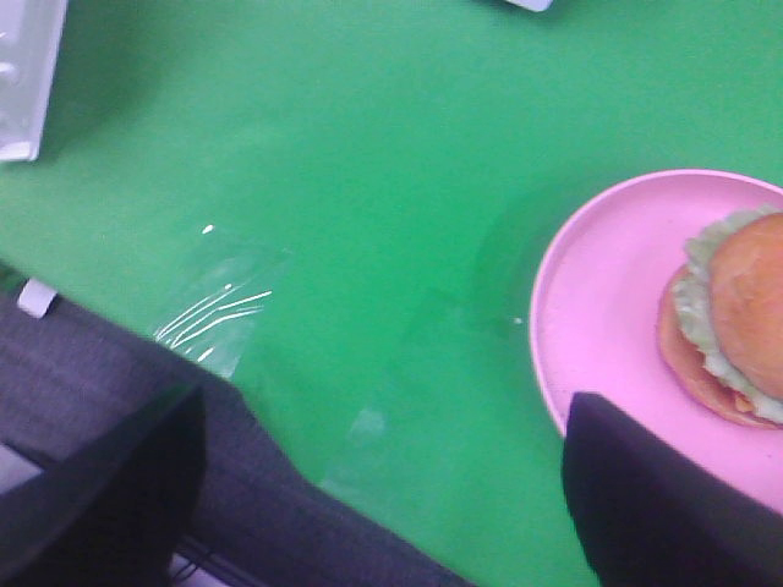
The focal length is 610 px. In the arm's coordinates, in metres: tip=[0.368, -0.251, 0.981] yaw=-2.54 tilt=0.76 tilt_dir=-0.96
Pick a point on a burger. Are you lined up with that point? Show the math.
Burger: pixel (734, 321)
Spot straight below the gripper: (391, 511)
Error right in the picture: about 0.143 m
Error up in the picture: about 0.073 m
Picture right, in the arm's axes = (cos(yaw), sin(yaw)) = (cos(-2.54), sin(-2.54)) = (-0.824, -0.566)
Picture up, in the arm's axes = (-sin(yaw), cos(yaw)) = (0.566, -0.824)
Move = error right * picture right + error up * picture up = 0.143 * (-0.824, -0.566) + 0.073 * (0.566, -0.824) = (-0.077, -0.141) m
New position = tip + move = (0.368, -0.251) + (-0.077, -0.141) = (0.291, -0.392) m
Length of the move = sqrt((-0.077)^2 + (-0.141)^2) = 0.161 m
Lined up (within 0.02 m)? 0.161 >= 0.02, so no
